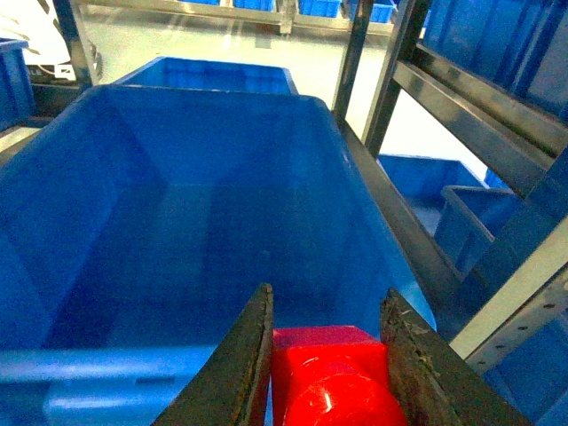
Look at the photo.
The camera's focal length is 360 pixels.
* **the point at (x=327, y=177) distance from lens:** 17.7 inches.
* **the red block at (x=324, y=377) depth value:** 3.0 inches.
* **the point at (x=532, y=55)-the point at (x=504, y=343) closer to camera:** The point at (x=504, y=343).
